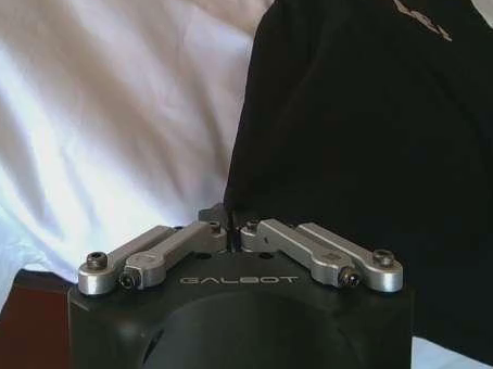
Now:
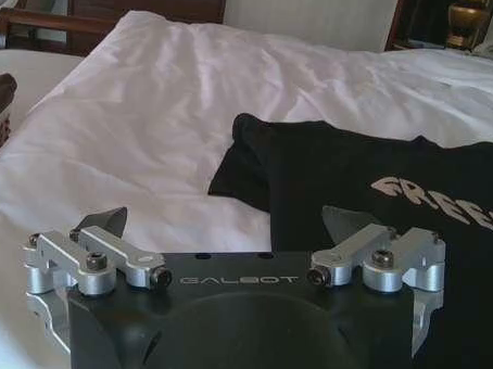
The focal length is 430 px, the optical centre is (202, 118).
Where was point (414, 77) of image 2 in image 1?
out of view
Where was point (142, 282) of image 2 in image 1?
moved
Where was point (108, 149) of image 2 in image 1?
out of view
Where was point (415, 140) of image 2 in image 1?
out of view
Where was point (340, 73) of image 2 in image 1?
out of view
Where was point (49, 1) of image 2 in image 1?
out of view
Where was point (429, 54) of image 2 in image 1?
out of view
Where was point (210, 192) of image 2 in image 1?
out of view
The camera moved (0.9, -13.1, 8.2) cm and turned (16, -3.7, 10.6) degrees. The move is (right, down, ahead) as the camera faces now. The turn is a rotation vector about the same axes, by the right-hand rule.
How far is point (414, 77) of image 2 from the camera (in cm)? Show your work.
In image 1: out of view, so can't triangulate
Depth by eye ≈ 133.6 cm
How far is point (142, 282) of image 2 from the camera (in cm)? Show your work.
In image 1: it moved, so can't triangulate
Depth by eye ≈ 13.0 cm
